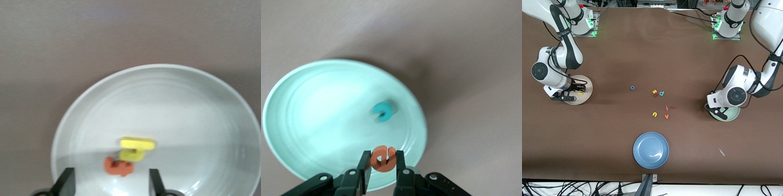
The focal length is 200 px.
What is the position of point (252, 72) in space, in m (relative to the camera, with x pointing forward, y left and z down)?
(0.190, -0.115, -0.024)

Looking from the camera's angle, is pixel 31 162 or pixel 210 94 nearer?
pixel 210 94

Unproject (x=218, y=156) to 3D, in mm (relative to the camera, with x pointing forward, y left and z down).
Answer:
(202, -90, 60)

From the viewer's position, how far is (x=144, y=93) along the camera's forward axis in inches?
7.35

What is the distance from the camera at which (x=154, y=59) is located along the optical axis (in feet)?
0.614

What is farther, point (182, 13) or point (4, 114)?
point (4, 114)

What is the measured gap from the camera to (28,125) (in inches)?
8.01

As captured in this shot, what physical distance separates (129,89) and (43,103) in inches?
3.51

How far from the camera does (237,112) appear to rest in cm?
18.0

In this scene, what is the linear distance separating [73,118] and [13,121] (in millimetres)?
74

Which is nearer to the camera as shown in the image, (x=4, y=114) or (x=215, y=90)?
(x=215, y=90)

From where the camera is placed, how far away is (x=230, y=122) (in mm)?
189

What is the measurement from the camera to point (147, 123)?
7.72 inches

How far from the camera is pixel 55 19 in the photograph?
0.179 m

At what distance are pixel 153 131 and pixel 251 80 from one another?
0.105 metres

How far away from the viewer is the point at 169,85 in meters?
0.183

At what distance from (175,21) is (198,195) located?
0.595 feet

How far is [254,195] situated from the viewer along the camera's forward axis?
222 mm

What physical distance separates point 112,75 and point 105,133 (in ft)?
0.208

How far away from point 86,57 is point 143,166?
4.91 inches

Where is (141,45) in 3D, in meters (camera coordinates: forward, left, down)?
(0.184, -0.010, -0.048)
